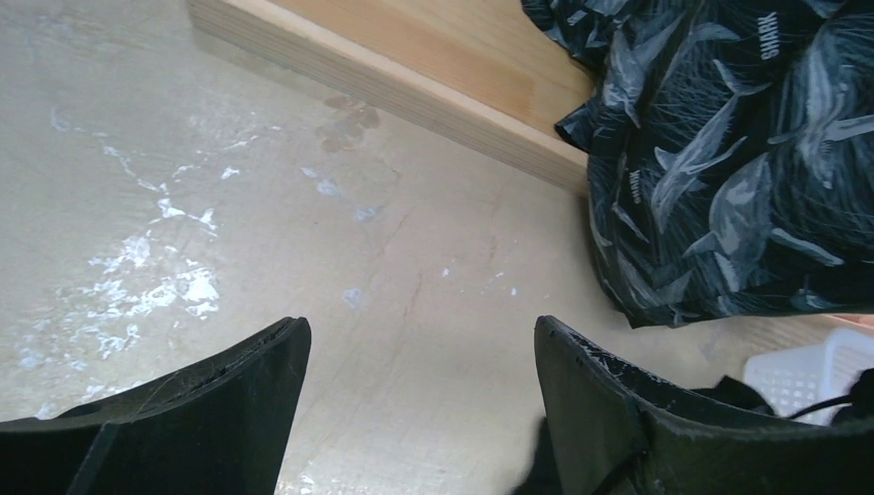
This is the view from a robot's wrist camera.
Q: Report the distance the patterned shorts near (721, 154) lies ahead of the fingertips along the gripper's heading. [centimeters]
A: 14.8cm ahead.
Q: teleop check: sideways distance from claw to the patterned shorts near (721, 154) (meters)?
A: Something like 0.182m right.
